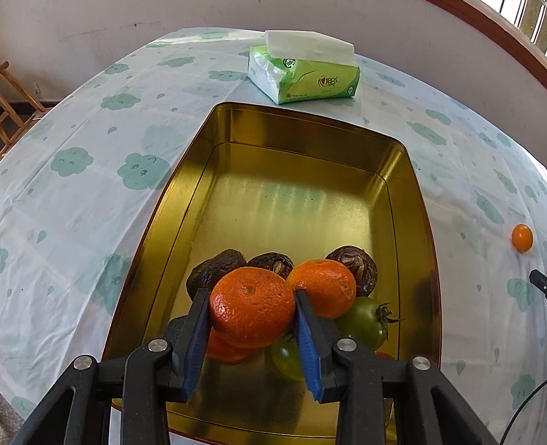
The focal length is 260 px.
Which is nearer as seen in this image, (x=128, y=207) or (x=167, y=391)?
(x=167, y=391)

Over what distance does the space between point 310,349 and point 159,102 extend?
33.0cm

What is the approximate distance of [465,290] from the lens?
7.53 inches

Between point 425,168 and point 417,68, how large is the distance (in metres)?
0.595

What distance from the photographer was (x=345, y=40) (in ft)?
2.060

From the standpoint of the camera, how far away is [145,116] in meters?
0.269

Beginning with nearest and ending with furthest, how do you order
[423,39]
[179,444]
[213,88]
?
1. [179,444]
2. [213,88]
3. [423,39]

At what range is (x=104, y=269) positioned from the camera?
161mm

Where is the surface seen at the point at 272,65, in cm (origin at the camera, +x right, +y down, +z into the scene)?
(0.3, -19.5, 27.9)

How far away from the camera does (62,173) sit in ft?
0.681

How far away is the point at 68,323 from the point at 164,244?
9.9cm

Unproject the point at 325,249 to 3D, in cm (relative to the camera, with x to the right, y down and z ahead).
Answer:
(4.0, 2.0, 19.7)

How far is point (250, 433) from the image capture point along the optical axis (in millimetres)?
118

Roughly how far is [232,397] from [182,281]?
0.085 m

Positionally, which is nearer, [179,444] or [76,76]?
[179,444]

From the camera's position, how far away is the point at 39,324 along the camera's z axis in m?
0.125

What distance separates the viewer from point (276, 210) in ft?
0.694
